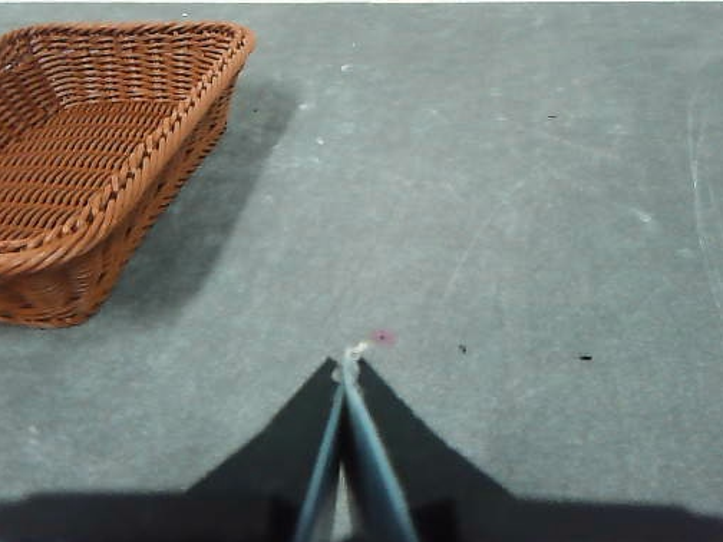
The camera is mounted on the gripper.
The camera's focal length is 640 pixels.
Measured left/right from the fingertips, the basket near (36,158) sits 21.0 centimeters to the left.
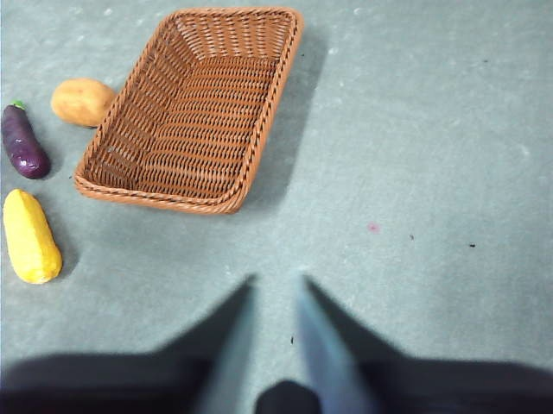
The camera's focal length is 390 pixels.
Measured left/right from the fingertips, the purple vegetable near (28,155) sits 29.8 centimeters to the left.
